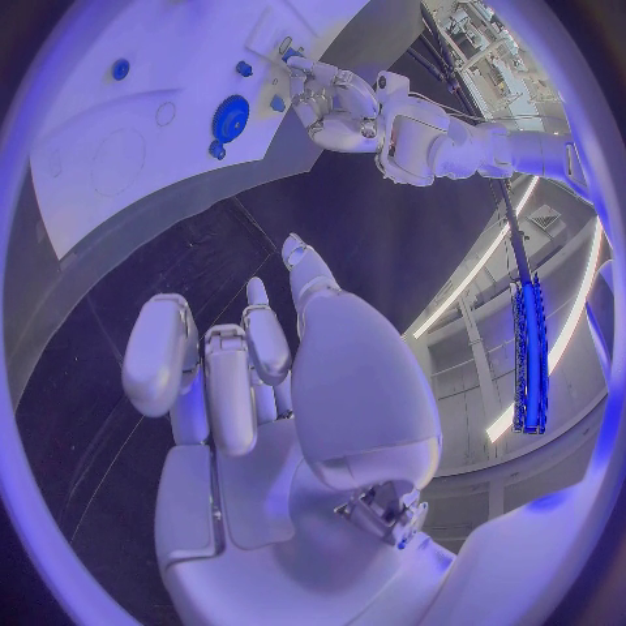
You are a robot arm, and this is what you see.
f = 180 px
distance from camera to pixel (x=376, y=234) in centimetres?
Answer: 93.5 cm
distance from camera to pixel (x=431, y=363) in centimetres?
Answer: 239.8 cm
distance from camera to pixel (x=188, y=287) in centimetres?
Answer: 68.4 cm
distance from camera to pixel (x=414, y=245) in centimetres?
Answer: 93.9 cm
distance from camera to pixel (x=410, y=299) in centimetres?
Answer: 108.7 cm
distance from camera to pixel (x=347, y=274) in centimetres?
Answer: 105.5 cm
